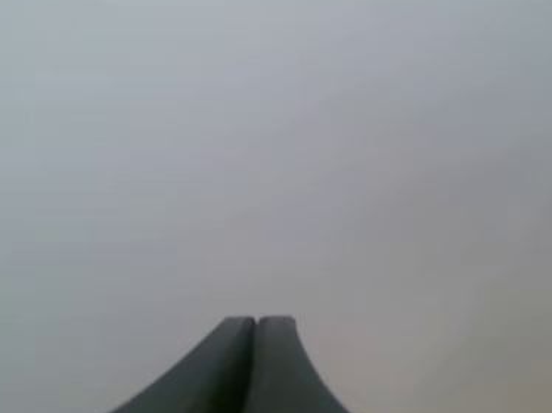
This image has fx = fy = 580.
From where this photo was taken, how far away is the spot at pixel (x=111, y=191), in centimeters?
Close to 50.7 centimeters.

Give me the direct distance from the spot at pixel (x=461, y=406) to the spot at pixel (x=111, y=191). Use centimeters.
About 43.4 centimeters.

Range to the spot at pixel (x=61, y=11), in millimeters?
456 millimeters or so.

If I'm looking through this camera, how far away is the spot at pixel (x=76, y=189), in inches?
Estimated at 19.8 inches.

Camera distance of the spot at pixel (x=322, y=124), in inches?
I'd estimate 19.8 inches.

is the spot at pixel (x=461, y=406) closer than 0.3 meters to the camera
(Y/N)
N.

